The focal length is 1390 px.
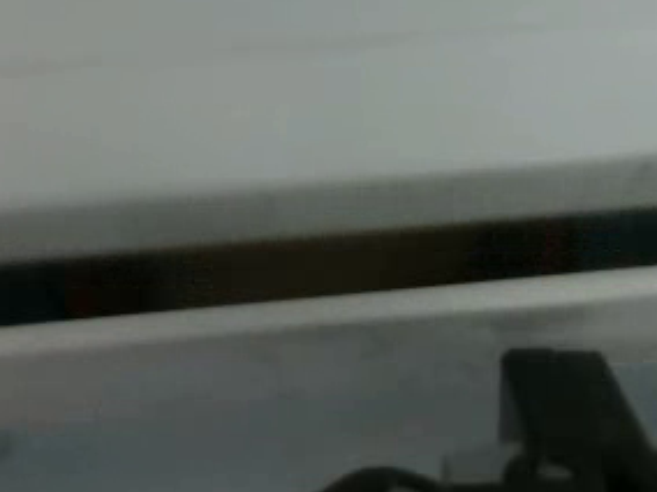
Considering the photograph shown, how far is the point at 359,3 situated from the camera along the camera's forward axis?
0.191 metres

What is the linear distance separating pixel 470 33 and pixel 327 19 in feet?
0.064

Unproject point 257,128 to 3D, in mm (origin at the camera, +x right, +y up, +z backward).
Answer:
(-9, 15, -181)

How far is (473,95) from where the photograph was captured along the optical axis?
18.5cm

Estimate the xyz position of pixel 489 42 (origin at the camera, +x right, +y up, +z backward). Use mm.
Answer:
(22, 28, -188)

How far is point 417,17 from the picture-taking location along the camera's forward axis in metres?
0.190

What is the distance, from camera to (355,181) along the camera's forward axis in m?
0.180

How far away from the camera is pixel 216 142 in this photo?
18.0cm

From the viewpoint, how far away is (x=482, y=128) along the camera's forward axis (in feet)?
0.599

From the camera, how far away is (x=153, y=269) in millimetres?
188

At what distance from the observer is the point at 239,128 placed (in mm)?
181

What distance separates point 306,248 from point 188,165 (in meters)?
0.022

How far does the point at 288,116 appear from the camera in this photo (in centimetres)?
18.2

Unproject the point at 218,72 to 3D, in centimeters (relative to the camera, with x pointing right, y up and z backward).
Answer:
(-1.5, 2.3, -18.5)
